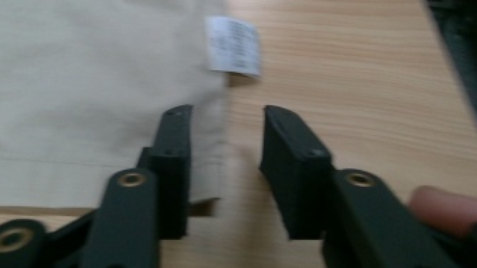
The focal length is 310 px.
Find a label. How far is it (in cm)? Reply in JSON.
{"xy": [232, 47], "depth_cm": 14.1}
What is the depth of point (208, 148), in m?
0.12
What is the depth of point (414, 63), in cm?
14.9
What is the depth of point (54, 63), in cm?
13.6
